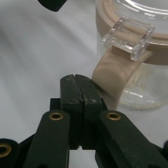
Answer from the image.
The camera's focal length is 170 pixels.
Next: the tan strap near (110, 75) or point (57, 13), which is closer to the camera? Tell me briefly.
Going with the tan strap near (110, 75).

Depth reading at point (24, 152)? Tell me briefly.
I'd estimate 5.9 centimetres.

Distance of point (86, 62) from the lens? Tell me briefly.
19.8 centimetres or so.

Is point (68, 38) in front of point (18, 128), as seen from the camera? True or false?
false

